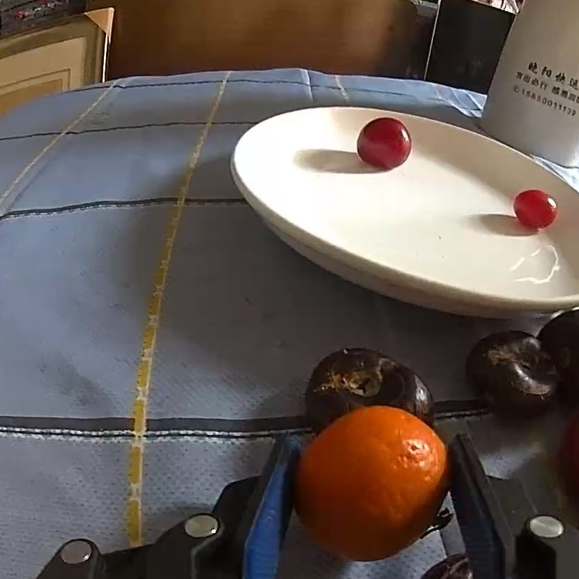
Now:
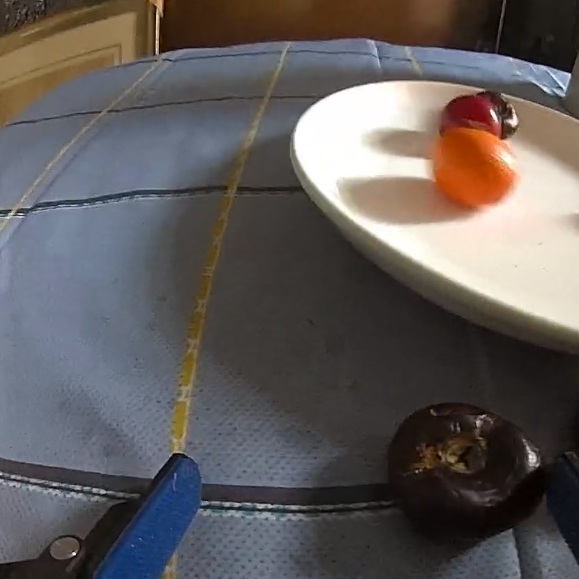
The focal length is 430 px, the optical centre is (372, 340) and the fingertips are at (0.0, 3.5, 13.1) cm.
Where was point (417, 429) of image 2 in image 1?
[329, 362]
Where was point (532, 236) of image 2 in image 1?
[436, 231]
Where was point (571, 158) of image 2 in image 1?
[475, 169]
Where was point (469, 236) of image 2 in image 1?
[382, 232]
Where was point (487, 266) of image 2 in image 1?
[394, 251]
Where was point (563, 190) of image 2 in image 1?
[466, 194]
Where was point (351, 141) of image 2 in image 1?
[282, 160]
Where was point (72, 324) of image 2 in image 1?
[48, 307]
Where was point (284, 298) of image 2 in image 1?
[227, 283]
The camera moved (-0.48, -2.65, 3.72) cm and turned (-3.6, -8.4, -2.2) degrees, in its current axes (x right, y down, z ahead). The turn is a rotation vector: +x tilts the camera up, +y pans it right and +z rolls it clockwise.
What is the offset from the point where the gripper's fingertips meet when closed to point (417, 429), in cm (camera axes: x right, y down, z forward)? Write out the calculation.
In image 1: (329, 362)
Lens distortion: small
Corrected for the turn = (329, 362) rotated by (3.6, 8.4, 2.2) degrees = (392, 334)
Parallax in y = 334 - 429 = -95 px
Pixels from centre = 334 - 340 = -6 px
Depth = (focal length · move down - pixels from centre · move ahead) / parallax = (430 · (-2.65) - (-6) · 3.72) / (-95) = (-1139.5 - (-22.32)) / (-95) = -1117.18 / (-95) = 11.8 cm
Right of the camera = (x - centre x) · depth / focal length = (417 - 372) · 11.8 / 430 = 1.2 cm
Down from the camera = (y - centre y) · depth / focal length = (429 - 340) · 11.8 / 430 = 2.4 cm
Offset = (right, down, depth) - fingertips = (1.2, 2.4, 11.8) - (0.0, 3.5, 13.1) = (1.2, -1.1, -1.3) cm
Between the fingers? maybe
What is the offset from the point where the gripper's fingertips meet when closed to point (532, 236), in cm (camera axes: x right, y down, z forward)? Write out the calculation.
In image 1: (436, 231)
Lens distortion: too large to triangulate
Depth by eye ≈ 20.8 cm
Right of the camera ≈ 8.3 cm
Down from the camera ≈ -5.4 cm
Offset = (right, down, depth) - fingertips = (8.3, -5.4, 20.8) - (0.0, 3.5, 13.1) = (8.3, -8.9, 7.7) cm
Between the fingers? no
